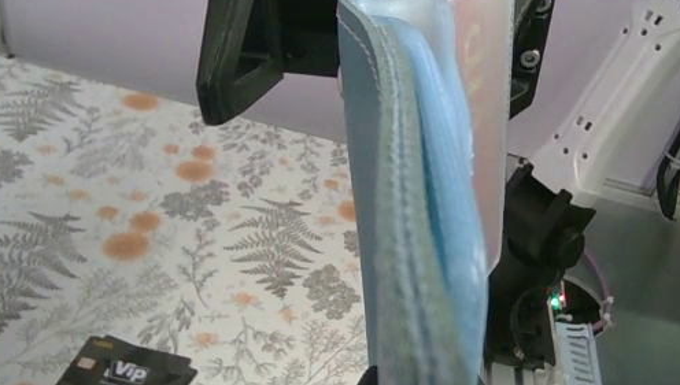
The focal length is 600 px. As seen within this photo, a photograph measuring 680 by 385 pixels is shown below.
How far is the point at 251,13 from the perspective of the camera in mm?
208

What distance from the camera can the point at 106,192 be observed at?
669 millimetres

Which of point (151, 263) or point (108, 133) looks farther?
point (108, 133)

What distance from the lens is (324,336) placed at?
55.4 centimetres

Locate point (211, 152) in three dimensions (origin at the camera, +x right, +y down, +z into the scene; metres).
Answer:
(-0.157, -0.050, 0.764)

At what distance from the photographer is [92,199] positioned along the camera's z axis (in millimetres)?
657

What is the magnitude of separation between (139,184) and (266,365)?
0.281 m

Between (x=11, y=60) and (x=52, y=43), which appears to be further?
(x=52, y=43)

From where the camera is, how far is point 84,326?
1.720 ft

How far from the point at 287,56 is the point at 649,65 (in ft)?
1.187

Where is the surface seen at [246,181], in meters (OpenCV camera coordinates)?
(-0.109, -0.013, 0.725)

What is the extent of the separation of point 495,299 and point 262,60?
0.439m

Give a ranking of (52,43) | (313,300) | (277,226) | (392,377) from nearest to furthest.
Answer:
(392,377)
(313,300)
(277,226)
(52,43)

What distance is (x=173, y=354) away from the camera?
0.514 metres

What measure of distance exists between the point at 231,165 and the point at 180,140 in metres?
0.079

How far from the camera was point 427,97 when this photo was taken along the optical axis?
0.087 metres

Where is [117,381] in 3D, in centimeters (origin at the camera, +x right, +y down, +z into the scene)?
(-17.1, 14.7, 48.5)

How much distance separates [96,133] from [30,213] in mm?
159

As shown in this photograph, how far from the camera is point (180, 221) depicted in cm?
65.0

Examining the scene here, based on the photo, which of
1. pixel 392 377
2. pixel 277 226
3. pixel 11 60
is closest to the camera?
pixel 392 377

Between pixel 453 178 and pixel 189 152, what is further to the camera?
pixel 189 152

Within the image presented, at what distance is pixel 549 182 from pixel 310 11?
36.7 centimetres

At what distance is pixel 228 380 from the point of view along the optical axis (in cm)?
50.0
